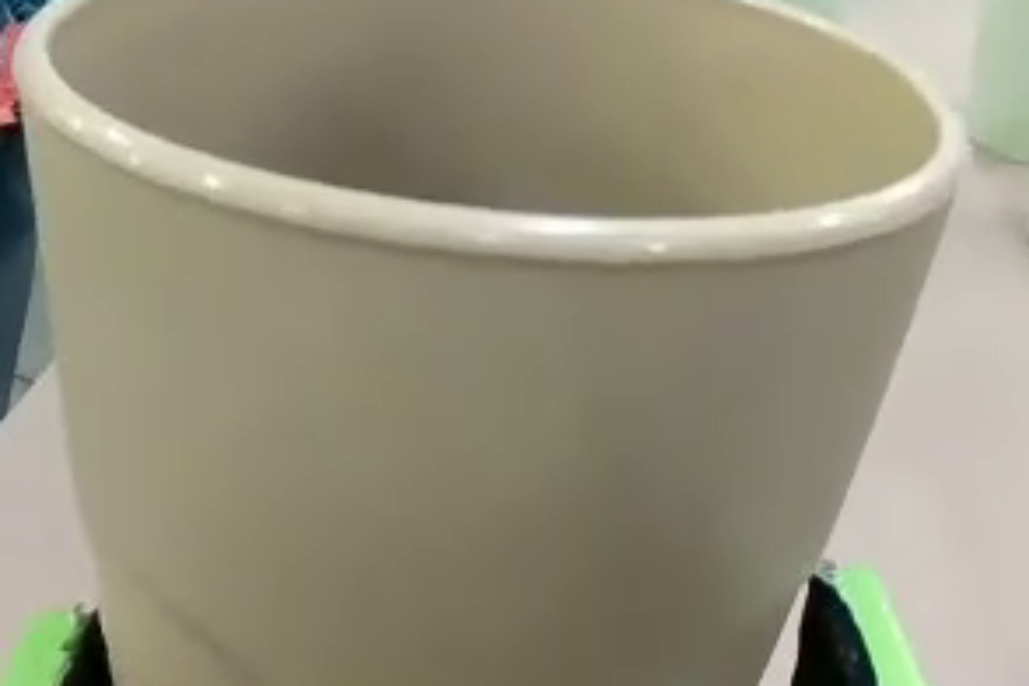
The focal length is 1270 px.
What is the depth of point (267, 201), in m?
0.07
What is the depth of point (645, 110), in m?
0.13
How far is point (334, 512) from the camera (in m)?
0.08
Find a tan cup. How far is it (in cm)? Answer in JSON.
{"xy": [488, 274], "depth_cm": 7.0}
